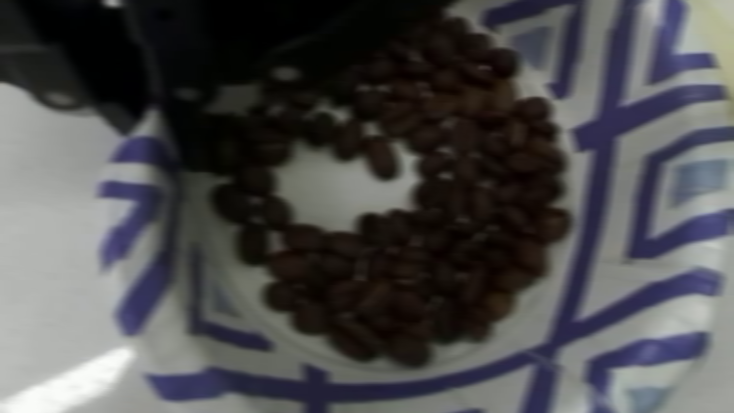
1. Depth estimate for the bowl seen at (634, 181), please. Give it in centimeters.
17.5 cm
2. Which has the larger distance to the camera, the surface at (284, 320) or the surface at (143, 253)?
the surface at (284, 320)
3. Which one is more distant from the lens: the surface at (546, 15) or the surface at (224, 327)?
the surface at (546, 15)
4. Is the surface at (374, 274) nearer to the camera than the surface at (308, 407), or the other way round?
the surface at (308, 407)
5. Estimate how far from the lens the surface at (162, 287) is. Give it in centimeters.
14.0 cm
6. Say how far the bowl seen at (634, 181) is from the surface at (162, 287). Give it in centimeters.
11.3 cm
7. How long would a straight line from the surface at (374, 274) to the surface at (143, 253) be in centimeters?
6.1 cm
